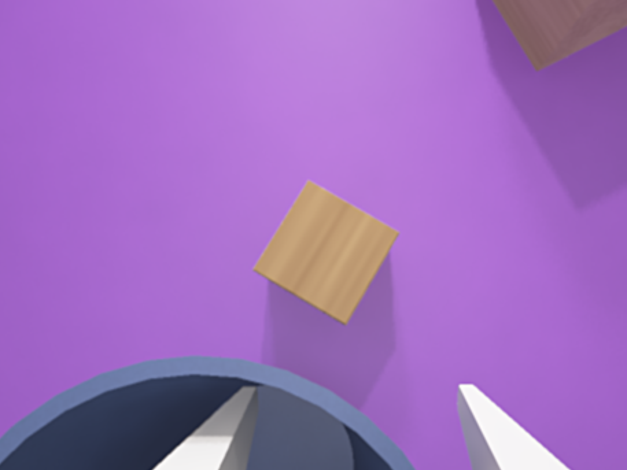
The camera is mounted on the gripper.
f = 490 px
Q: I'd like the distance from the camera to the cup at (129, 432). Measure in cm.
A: 12.0
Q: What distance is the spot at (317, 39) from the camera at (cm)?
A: 20.6
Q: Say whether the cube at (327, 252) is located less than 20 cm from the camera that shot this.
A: yes
